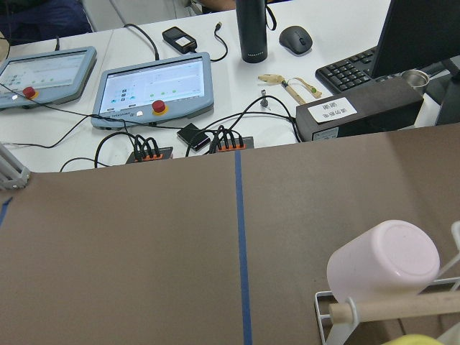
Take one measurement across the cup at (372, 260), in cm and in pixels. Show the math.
Real span ≈ 9.8 cm
Opposite edges: (327, 267), (437, 252)
Span in pixels = sqrt((437 - 327)^2 + (267 - 252)^2) = 111 px
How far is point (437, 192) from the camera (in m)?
0.467
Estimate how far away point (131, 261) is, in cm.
47.0
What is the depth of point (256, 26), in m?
0.803
